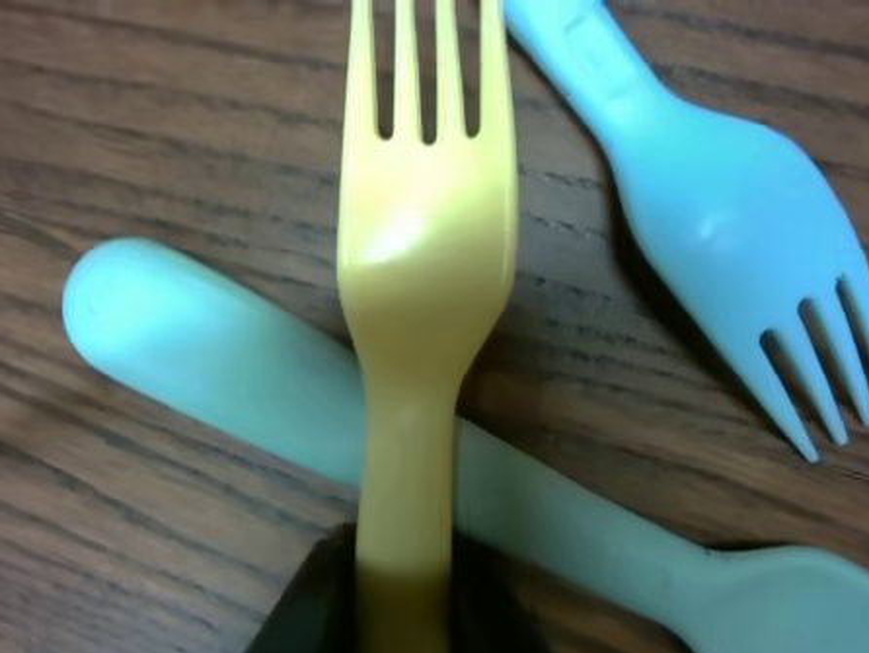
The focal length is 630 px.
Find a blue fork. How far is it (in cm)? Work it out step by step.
Position in the image: (737, 217)
Endpoints: (640, 246), (794, 143)
Span in the image = √((794 − 640)² + (246 − 143)²) = 185 px
True span ≈ 2.5 cm
Depth = focal length × true span / span in the image = 630 × 2.5 / 185 = 8.5 cm
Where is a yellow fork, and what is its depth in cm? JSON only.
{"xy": [423, 275], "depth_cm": 8.9}
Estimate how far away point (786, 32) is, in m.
0.096
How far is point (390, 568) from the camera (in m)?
0.082
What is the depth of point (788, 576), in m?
0.095
